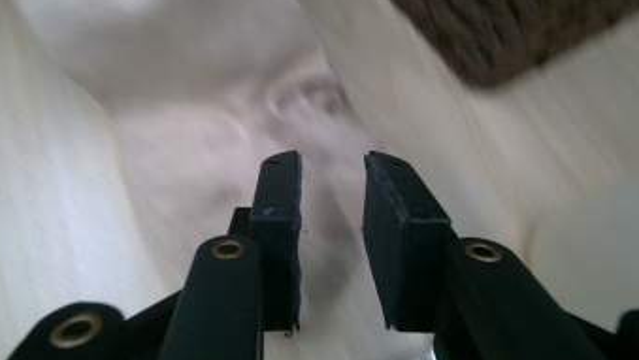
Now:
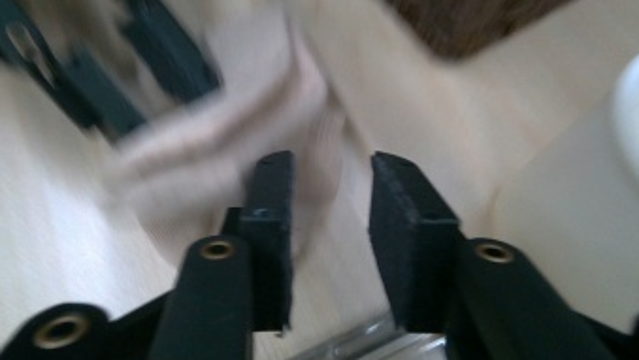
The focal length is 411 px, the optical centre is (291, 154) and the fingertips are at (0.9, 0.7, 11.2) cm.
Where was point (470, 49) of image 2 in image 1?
[504, 78]
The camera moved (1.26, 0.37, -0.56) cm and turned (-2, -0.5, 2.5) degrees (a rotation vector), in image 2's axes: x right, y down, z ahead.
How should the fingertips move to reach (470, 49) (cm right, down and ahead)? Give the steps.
Same point in image 1: (504, 78)
Lens distortion: small
Corrected for the turn = (504, 78) rotated by (2, 0.5, -2.5) degrees = (506, 53)
Shift in x = 506 - 470 = 36 px
Pixels from centre = 506 - 291 = 215 px
Depth = (focal length × move right - pixels from centre × move ahead) / shift = (411 × 1.26 - 215 × (-0.56)) / 36 = (517.86 - (-120.4)) / 36 = 638.26 / 36 = 17.7 cm
Right of the camera = (x - centre x) × depth / focal length = (470 - 291) × 17.7 / 411 = 7.7 cm
Down from the camera = (y - centre y) × depth / focal length = (49 - 154) × 17.7 / 411 = -4.5 cm
Offset = (right, down, depth) - fingertips = (7.7, -4.5, 17.7) - (0.9, 0.7, 11.2) = (6.8, -5.2, 6.5) cm
Between the fingers? no
